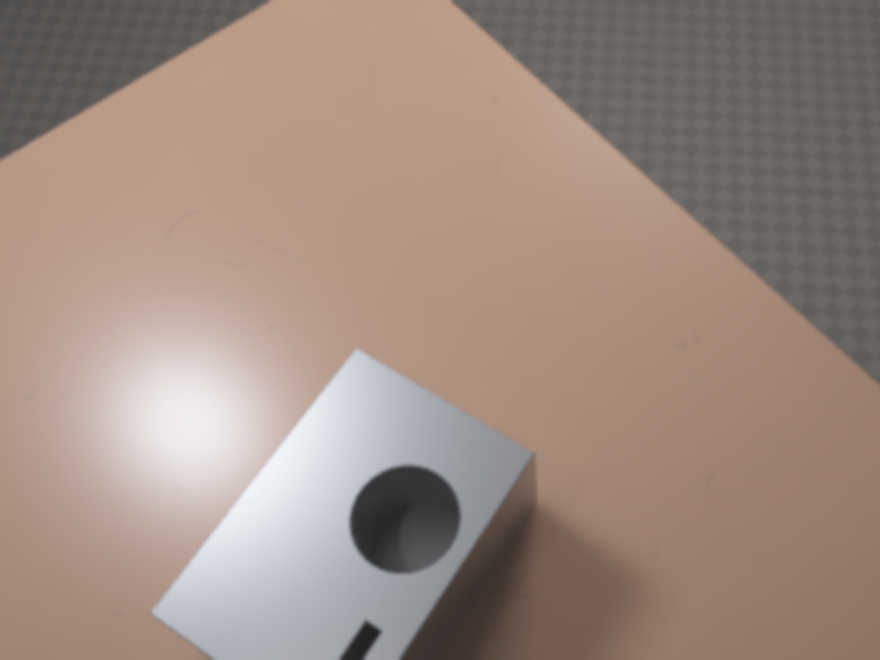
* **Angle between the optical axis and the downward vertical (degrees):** 28
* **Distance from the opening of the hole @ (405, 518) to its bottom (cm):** 4.4
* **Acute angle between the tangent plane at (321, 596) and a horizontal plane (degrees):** 0
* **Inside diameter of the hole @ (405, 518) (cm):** 3.8
